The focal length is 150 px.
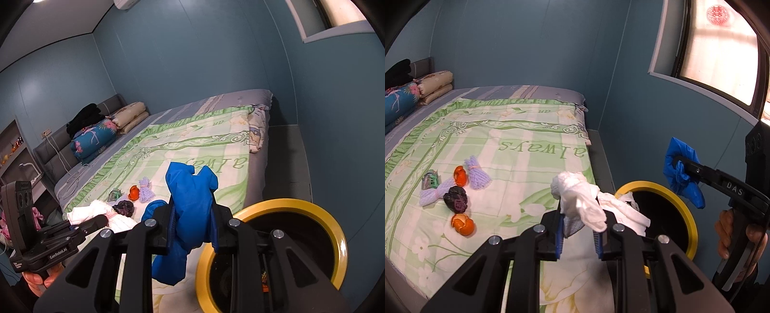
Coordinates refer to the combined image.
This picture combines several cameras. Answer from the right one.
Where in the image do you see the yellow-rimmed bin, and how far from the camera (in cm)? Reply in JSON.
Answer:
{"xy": [692, 237], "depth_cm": 26.2}

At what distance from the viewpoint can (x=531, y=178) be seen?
1.390ft

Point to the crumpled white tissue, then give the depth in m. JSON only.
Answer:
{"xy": [577, 192], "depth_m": 0.097}

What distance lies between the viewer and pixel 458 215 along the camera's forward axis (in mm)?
244

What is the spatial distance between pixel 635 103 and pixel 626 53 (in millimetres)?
632

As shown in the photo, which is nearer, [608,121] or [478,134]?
[478,134]

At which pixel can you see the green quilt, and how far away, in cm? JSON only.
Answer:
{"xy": [520, 135], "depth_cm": 57.9}

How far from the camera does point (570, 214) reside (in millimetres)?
94

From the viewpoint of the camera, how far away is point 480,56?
112.8cm

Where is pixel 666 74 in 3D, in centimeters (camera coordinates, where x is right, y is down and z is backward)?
(58.0, -57.8, -70.6)

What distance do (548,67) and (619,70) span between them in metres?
0.758

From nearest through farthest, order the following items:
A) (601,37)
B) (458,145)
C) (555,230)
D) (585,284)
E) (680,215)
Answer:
(555,230) < (585,284) < (680,215) < (458,145) < (601,37)

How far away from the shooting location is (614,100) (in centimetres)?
135.8

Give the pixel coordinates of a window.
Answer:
(722, 53)

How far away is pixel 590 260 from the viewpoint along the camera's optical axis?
26.7 centimetres

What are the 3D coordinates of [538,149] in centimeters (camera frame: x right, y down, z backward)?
(-14.5, -5.3, -53.2)

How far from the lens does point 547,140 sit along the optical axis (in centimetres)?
58.3

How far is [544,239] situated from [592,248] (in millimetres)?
264

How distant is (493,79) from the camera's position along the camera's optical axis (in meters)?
1.358

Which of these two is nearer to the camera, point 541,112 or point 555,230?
point 555,230

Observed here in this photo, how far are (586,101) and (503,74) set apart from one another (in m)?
1.051

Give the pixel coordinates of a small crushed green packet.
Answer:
(431, 180)
